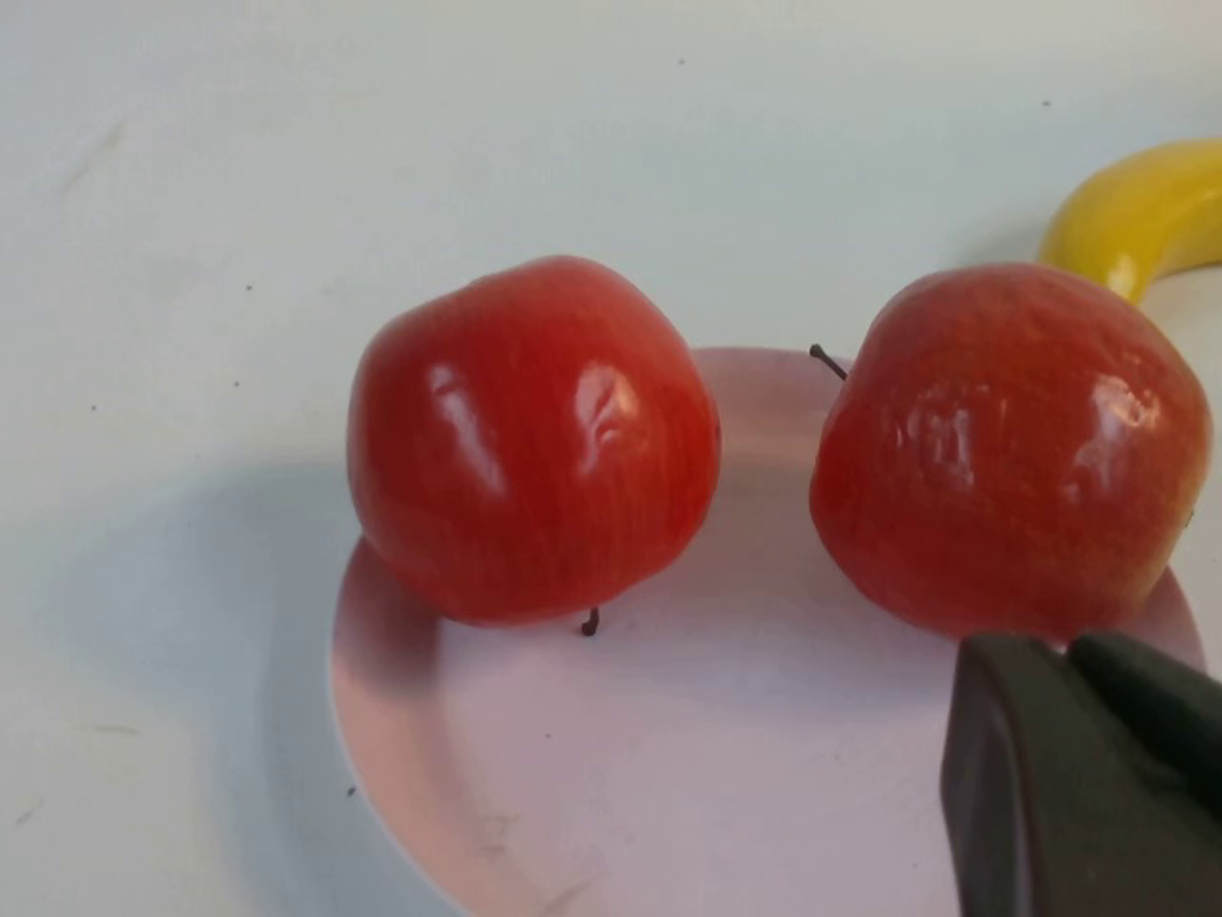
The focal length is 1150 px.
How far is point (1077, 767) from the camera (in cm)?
8.4
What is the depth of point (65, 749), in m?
0.254
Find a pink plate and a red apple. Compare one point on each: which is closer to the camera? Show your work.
Pink plate: pixel (722, 755), depth ≈ 24.6 cm
Red apple: pixel (1012, 467), depth ≈ 19.6 cm
Compare the depths: 19.6 < 24.6
Closer to the camera: red apple
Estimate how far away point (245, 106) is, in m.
0.473
